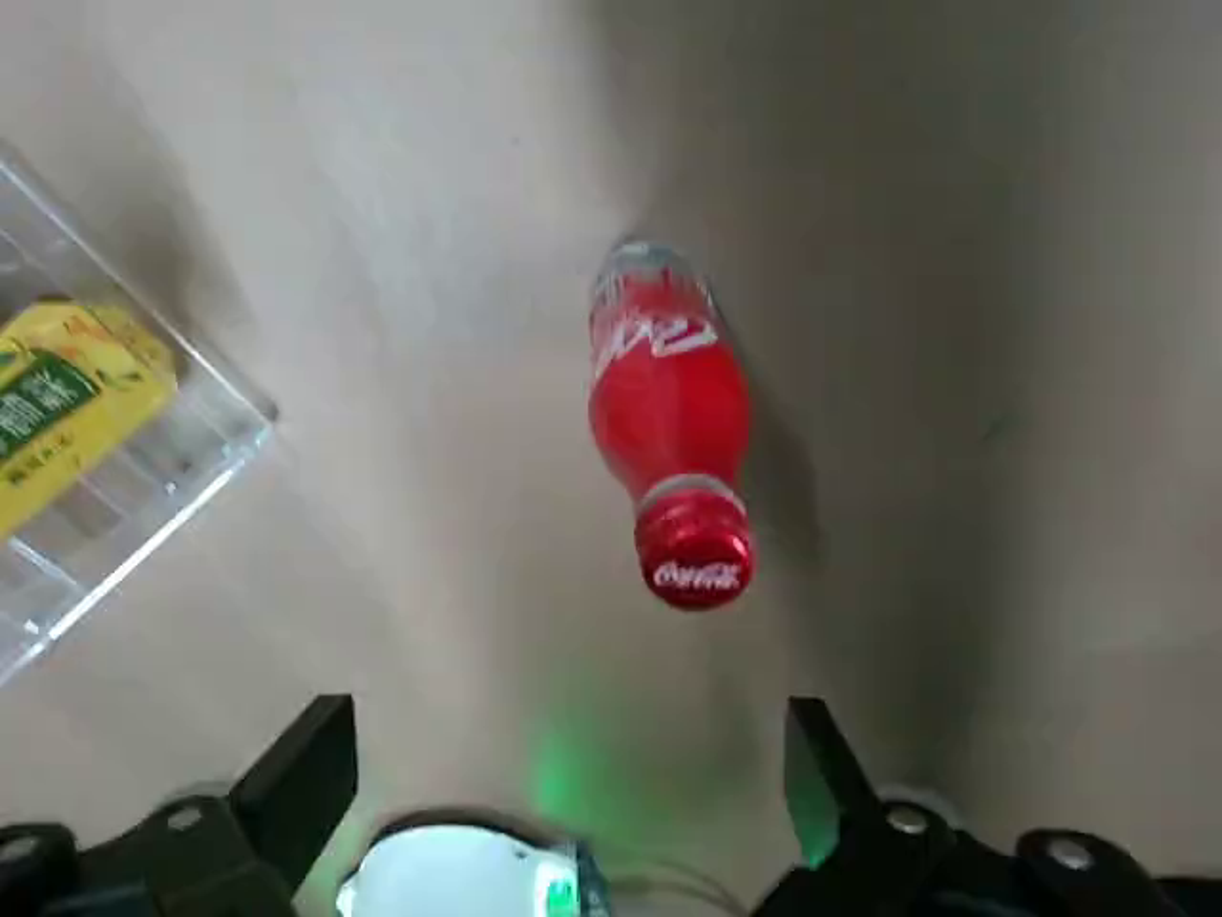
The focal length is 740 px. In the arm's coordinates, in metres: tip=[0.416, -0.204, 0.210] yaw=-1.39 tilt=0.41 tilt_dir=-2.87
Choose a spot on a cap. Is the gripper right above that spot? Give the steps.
Cap: pixel (694, 533)
Going straight down, the gripper lands at: (585, 342)
Error right in the image ≈ 0.028 m
Error up in the image ≈ 0.021 m, after correcting for the viewing angle (in raw pixels, the point is below the landing spot)
Image right, in the arm's axes = (cos(yaw), sin(yaw)) = (cos(-1.39), sin(-1.39)) = (0.180, -0.984)
Image up, in the arm's axes = (-sin(yaw), cos(yaw)) = (0.984, 0.180)
Move = error right × image right + error up × image up = 0.028 × (0.180, -0.984) + 0.021 × (0.984, 0.180) = (0.026, -0.024) m
New position = tip + move = (0.416, -0.204) + (0.026, -0.024) = (0.442, -0.228) m
Distance to move = √(0.026² + (-0.024)²) = 0.035 m
Lined up (within 0.02 m)? 0.035 ≥ 0.02, so no
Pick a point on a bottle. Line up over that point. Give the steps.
Bottle: pixel (669, 396)
Going straight down, the gripper lands at: (585, 342)
Error right in the image ≈ 0.027 m
Error up in the image ≈ 0.032 m, after correcting for the viewing angle (in raw pixels, the point is below the landing spot)
Image right, in the arm's axes = (cos(yaw), sin(yaw)) = (cos(-1.39), sin(-1.39)) = (0.180, -0.984)
Image up, in the arm's axes = (-sin(yaw), cos(yaw)) = (0.984, 0.180)
Move = error right × image right + error up × image up = 0.027 × (0.180, -0.984) + 0.032 × (0.984, 0.180) = (0.036, -0.021) m
New position = tip + move = (0.416, -0.204) + (0.036, -0.021) = (0.452, -0.225) m
Distance to move = √(0.036² + (-0.021)²) = 0.042 m
Lined up already (within 0.02 m)? 0.042 ≥ 0.02, so no
